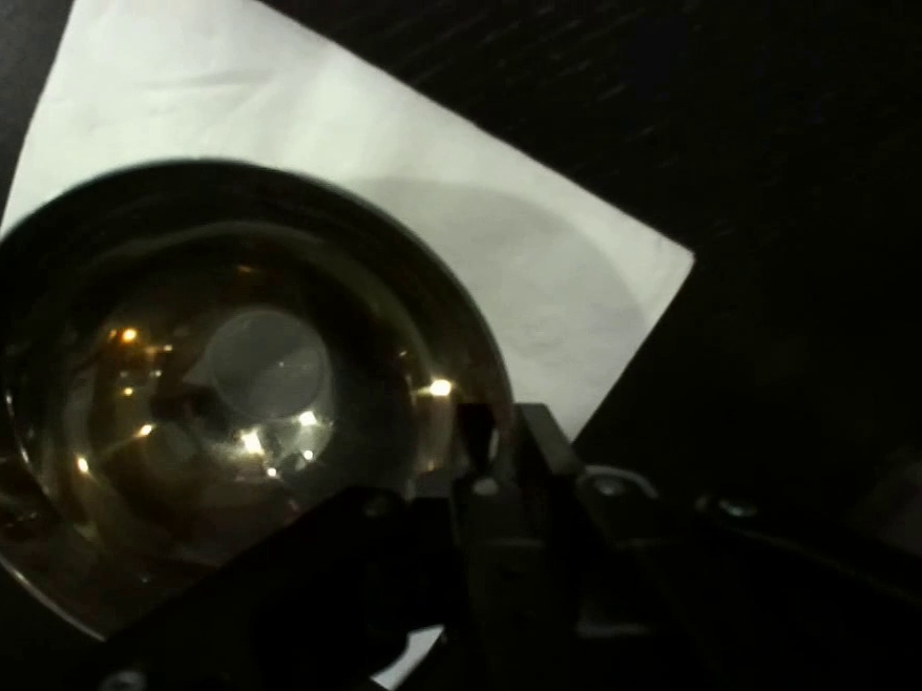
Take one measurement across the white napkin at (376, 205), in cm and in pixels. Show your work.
Actual size ≈ 17.0 cm
Endpoints: (46, 89), (666, 308)
Size in the image = √((666 - 46)² + (308 - 89)²) = 658 px
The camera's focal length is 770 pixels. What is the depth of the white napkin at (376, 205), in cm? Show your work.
Depth = focal length · actual size / size in the image = 770 · 17.0 / 658 = 19.9 cm
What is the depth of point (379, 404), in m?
0.189
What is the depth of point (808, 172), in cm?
19.2
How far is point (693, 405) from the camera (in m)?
0.217
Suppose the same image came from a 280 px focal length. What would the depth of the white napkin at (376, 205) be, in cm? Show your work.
Depth = focal length · actual size / size in the image = 280 · 17.0 / 658 = 7.2 cm
